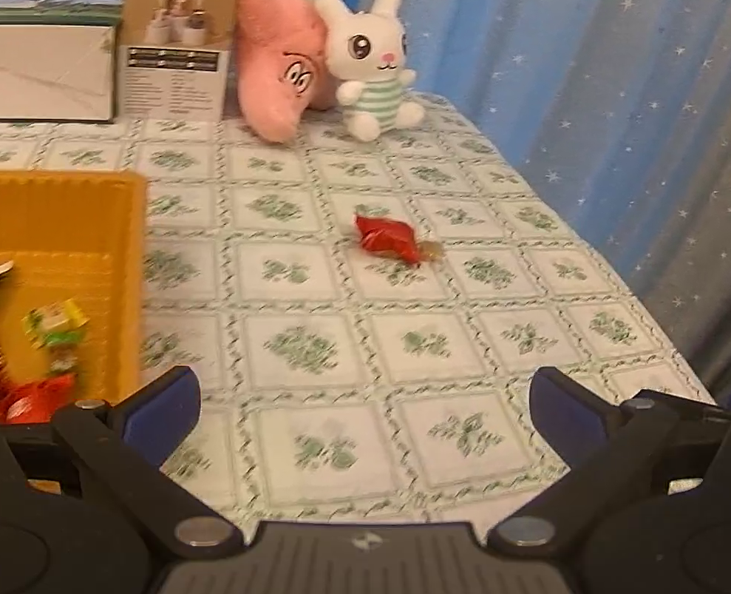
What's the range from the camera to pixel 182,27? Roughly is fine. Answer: 55 cm
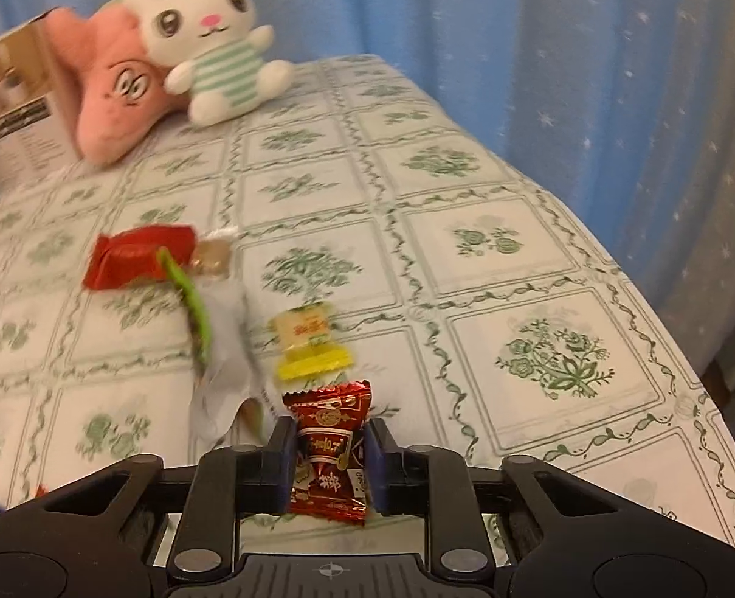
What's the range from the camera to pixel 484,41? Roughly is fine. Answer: 60 cm
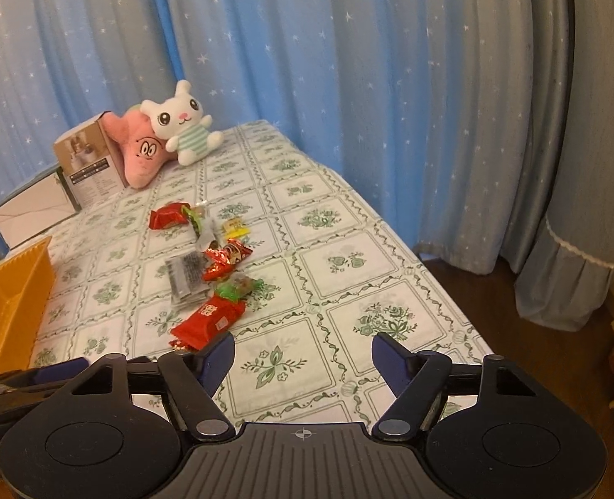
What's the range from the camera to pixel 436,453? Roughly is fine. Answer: 5 cm
